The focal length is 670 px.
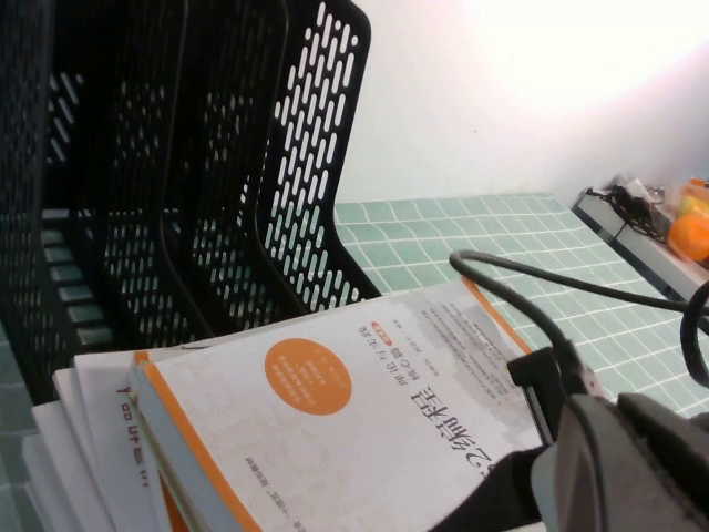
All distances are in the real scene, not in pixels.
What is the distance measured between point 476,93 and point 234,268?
1.439 ft

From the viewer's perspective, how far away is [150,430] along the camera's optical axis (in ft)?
1.125

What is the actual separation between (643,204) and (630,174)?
0.076 meters

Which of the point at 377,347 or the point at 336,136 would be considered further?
the point at 336,136

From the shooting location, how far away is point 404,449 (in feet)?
1.232

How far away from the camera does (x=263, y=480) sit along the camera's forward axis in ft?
1.055

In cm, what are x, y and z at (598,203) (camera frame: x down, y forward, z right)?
(-12.8, 122.9, 43.8)

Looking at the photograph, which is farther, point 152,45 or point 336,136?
point 336,136

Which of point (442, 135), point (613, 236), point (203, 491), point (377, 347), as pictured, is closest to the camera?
point (203, 491)

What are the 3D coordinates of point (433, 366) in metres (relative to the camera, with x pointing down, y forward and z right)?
(0.060, 0.442, 0.050)

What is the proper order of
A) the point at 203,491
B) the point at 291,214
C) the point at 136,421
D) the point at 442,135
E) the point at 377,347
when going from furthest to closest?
the point at 442,135, the point at 291,214, the point at 377,347, the point at 136,421, the point at 203,491

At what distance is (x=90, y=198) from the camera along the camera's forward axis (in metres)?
0.600

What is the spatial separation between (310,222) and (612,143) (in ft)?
2.396

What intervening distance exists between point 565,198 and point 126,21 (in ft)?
2.878

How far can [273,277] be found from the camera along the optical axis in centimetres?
55.1

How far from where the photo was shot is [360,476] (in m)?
0.348

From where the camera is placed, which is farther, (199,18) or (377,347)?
(199,18)

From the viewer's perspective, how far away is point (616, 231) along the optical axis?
123.5cm

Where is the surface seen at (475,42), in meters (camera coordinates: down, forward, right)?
(-0.270, 0.792, 0.139)

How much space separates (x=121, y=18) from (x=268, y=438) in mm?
359

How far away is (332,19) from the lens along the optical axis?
0.568 m

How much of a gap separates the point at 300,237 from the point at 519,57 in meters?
0.415

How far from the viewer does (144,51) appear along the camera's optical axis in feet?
1.616
